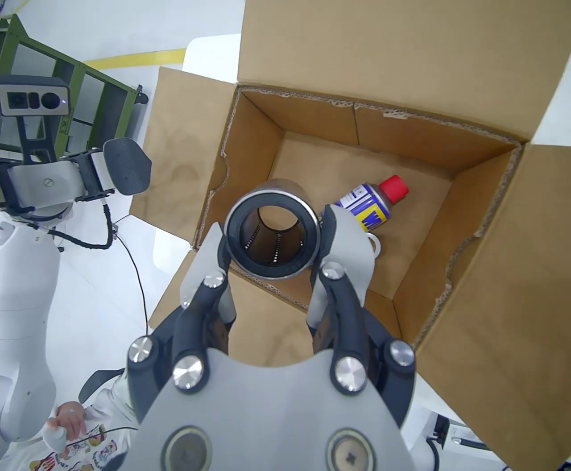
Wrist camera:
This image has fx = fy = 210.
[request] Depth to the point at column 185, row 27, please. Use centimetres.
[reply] The depth is 136.2 centimetres.
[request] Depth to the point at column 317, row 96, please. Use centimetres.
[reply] The depth is 22.9 centimetres.
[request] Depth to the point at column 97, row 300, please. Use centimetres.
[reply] The depth is 173.6 centimetres.
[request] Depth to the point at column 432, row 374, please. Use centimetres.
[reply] The depth is 18.6 centimetres.
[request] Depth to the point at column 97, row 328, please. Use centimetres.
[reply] The depth is 173.1 centimetres.
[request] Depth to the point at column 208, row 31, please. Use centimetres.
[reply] The depth is 129.2 centimetres.
